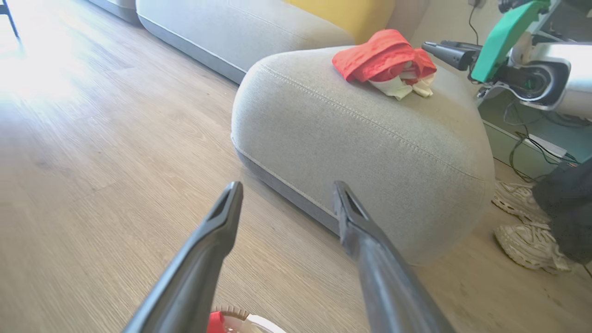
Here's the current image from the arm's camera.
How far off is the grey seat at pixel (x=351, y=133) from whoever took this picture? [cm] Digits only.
42.3

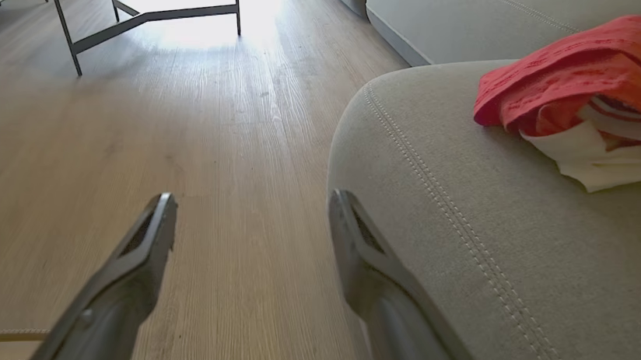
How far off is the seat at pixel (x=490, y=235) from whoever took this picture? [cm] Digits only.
29.6

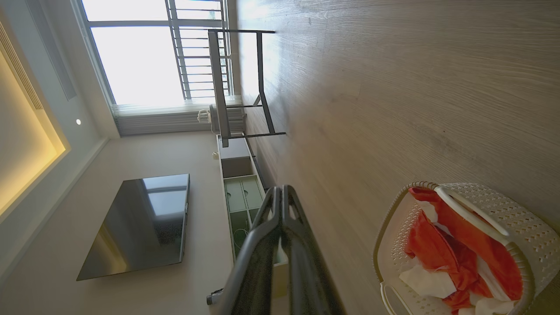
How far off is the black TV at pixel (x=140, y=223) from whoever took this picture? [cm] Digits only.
190.2

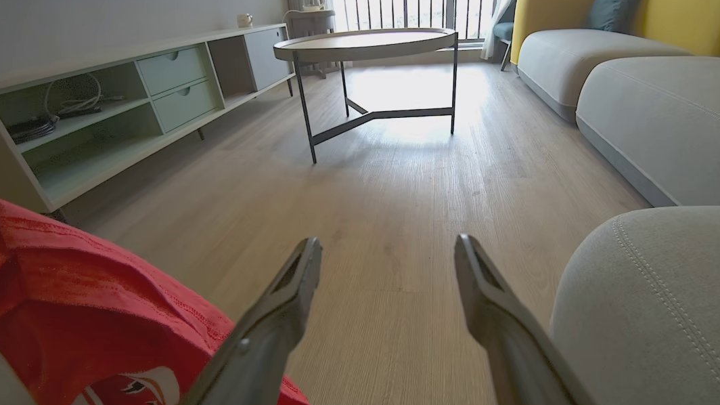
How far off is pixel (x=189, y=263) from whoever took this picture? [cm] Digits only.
98.4

